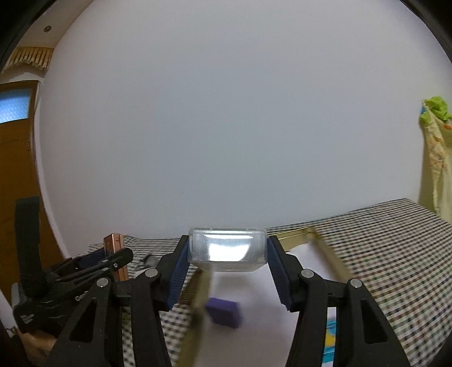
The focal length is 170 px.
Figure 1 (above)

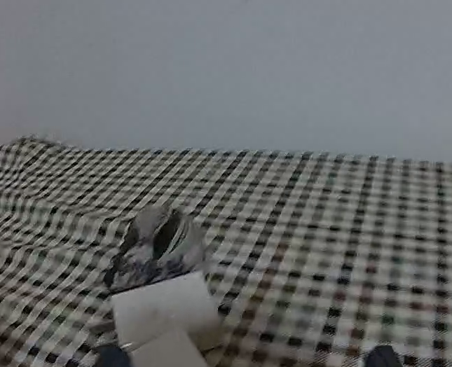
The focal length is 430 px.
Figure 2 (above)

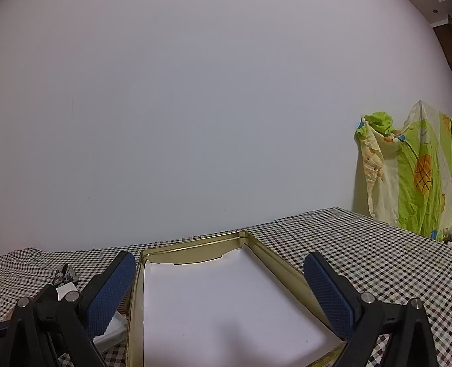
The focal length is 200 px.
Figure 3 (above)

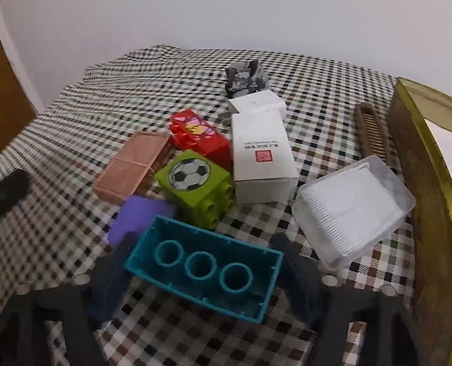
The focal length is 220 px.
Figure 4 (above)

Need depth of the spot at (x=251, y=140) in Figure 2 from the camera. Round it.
About 14 inches
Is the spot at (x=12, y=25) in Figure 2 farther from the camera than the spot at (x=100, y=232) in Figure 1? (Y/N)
N
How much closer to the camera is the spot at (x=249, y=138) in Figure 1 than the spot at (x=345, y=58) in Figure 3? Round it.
3 inches
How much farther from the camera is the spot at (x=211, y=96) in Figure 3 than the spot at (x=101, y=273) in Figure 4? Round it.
14 inches
